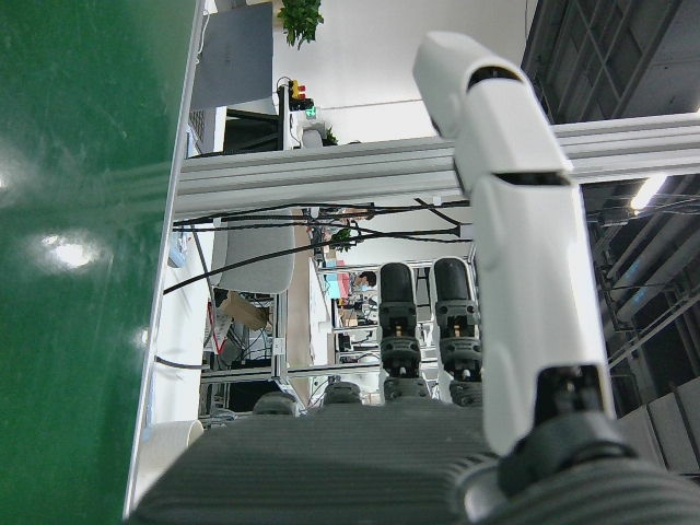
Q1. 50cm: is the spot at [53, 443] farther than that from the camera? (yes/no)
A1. No

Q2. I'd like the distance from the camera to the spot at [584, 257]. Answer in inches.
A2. 3.8in

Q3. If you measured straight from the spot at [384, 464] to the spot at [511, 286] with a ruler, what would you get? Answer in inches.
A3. 2.8in

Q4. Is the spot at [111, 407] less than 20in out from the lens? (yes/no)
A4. Yes

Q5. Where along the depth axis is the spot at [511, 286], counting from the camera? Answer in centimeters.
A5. 9.5cm

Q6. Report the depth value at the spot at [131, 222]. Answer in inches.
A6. 11.4in

